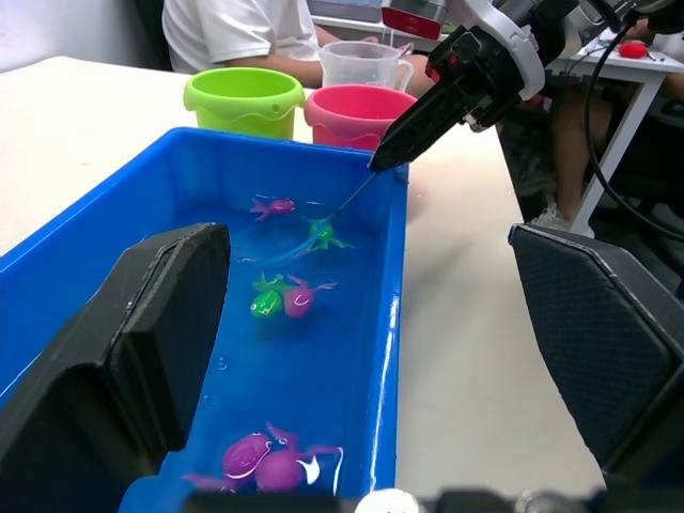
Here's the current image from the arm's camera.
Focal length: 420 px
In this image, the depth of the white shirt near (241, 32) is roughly 33.8 in.
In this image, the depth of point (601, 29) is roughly 10.0 in.
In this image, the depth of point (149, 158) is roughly 11.9 in.
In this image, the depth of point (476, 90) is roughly 10.2 in.
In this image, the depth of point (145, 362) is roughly 2.4 in.
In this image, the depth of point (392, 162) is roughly 11.2 in.
